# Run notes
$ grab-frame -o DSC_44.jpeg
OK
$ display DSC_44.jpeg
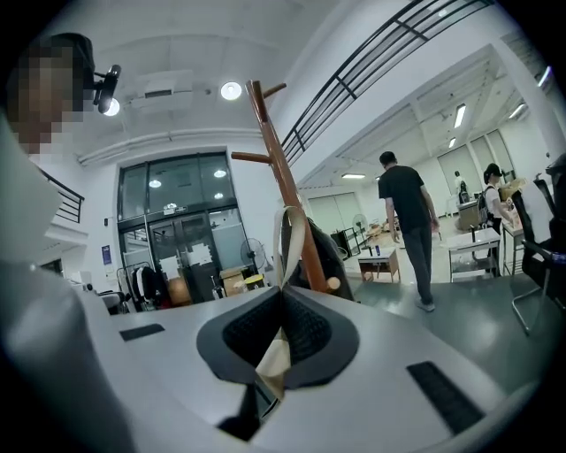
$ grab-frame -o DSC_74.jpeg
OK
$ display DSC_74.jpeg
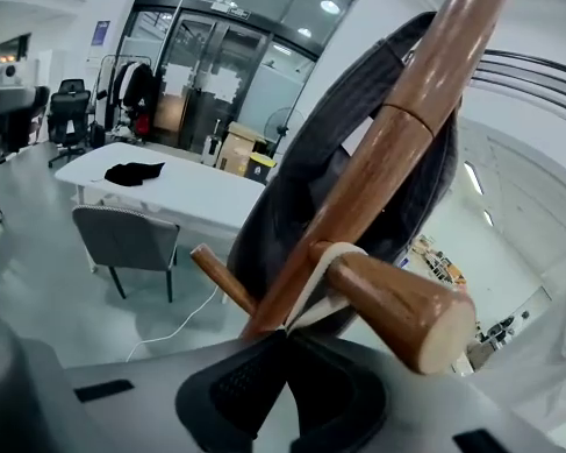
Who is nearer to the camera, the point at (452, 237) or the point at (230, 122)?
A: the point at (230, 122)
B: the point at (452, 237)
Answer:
A
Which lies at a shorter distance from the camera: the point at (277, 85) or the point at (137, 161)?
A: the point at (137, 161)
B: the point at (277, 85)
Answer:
A
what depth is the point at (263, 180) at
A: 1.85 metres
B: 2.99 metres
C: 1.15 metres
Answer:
B
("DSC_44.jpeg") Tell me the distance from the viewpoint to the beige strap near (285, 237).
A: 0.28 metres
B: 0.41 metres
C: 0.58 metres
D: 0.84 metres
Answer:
A
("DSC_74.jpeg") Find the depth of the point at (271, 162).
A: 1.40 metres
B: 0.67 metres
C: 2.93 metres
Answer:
C
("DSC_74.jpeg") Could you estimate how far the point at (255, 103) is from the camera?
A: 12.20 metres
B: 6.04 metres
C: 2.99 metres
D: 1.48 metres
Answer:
C
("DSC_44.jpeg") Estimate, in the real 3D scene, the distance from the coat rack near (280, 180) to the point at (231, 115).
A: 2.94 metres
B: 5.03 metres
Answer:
B
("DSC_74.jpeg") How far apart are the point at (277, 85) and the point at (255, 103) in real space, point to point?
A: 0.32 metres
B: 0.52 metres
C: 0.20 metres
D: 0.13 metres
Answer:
B
